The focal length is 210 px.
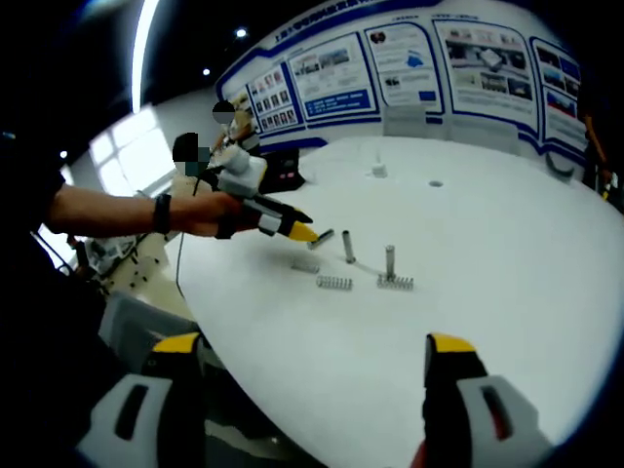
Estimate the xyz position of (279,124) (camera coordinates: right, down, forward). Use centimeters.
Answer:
(-59.2, -194.3, 296.0)

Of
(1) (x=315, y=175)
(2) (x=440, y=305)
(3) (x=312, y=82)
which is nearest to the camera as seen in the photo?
(2) (x=440, y=305)

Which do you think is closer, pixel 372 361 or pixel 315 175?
pixel 372 361

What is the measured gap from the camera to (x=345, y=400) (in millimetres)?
166

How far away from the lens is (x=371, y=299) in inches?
10.35

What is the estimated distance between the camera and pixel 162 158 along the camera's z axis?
3.001 m

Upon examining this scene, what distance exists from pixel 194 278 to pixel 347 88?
2512mm

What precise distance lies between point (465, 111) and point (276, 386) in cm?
229.2

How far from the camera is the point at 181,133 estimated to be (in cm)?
311.6

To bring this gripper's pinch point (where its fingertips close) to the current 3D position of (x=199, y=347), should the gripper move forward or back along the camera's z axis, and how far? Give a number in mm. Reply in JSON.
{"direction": "back", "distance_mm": 34}

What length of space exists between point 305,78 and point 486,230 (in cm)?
286.0

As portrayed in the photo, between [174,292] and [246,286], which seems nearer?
[246,286]

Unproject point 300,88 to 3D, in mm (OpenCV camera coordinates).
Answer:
(-199, -2130, 2258)

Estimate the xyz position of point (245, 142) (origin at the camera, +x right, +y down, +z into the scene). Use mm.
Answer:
(-868, -1229, 2232)

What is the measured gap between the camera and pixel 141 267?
2.193 m

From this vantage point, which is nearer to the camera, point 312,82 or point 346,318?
point 346,318

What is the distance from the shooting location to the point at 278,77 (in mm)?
2306

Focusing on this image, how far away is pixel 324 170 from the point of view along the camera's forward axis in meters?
0.734

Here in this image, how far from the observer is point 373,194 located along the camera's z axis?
1.615 ft

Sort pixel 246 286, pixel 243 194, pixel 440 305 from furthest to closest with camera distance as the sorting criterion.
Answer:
pixel 246 286, pixel 243 194, pixel 440 305

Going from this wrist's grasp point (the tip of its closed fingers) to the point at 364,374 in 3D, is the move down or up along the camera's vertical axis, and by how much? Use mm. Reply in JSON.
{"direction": "down", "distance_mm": 84}

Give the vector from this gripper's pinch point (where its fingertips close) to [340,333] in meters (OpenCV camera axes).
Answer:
(0.028, 0.053, 0.109)

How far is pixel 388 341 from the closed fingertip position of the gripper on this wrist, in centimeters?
12.9

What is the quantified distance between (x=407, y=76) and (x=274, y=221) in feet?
7.230

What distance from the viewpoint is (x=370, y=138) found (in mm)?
1040

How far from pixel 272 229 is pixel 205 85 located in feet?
16.280

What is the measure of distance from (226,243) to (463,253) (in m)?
0.518
